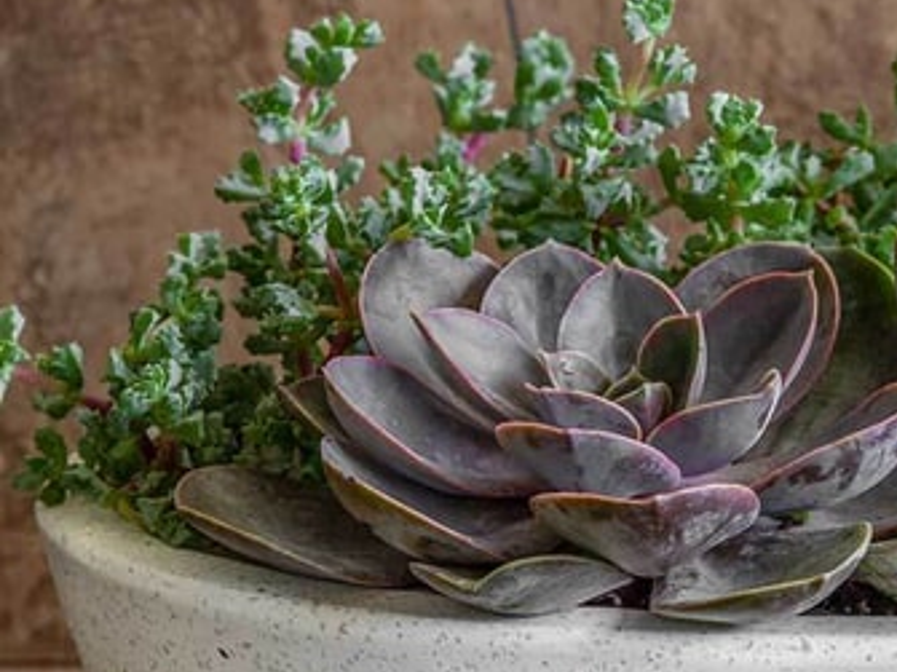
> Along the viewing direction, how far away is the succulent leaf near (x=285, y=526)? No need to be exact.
95 cm
